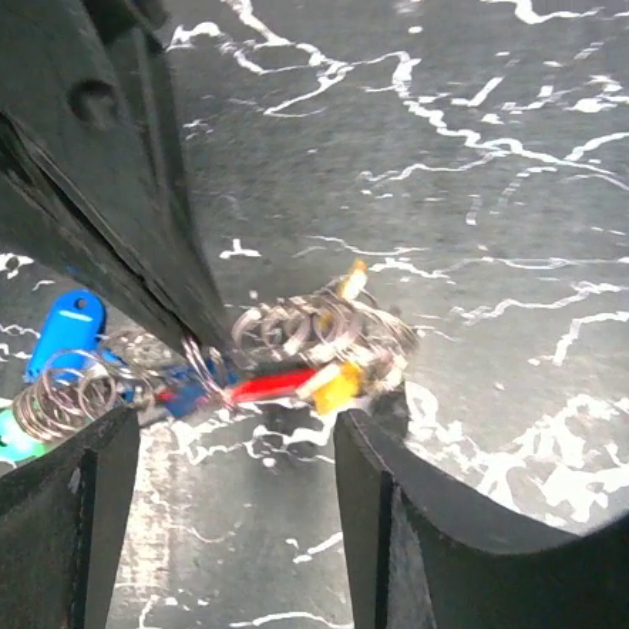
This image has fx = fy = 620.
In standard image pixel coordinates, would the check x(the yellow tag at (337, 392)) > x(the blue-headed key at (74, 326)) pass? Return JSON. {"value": "yes"}
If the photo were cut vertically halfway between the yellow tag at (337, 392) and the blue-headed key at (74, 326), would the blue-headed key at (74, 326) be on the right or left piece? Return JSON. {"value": "left"}
